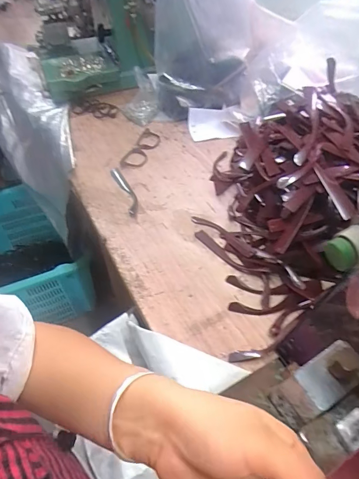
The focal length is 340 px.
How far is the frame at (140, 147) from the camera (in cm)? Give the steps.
Edge pixels: (150, 130), (121, 168)
Real size ≈ 10.8 cm
Size in the image = √((150 - 121)² + (168 - 130)²) = 48 px
Distance from the camera = focal length · real size / size in the image = 340 · 10.8 / 48 = 76.5 cm
